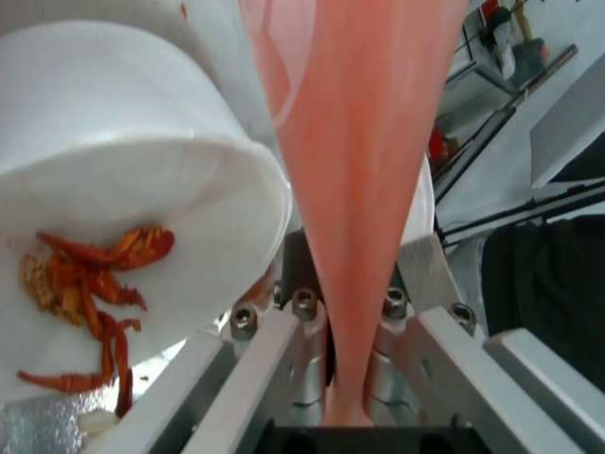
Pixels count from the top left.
Of point (485, 293) and the large round white plastic bowl near (120, 207), which has the smaller depth?
The large round white plastic bowl near (120, 207).
How much distance separates the camera from point (575, 106)?
About 121.7 centimetres.
What's the depth of point (568, 187) in this frame?
About 122.4 centimetres.
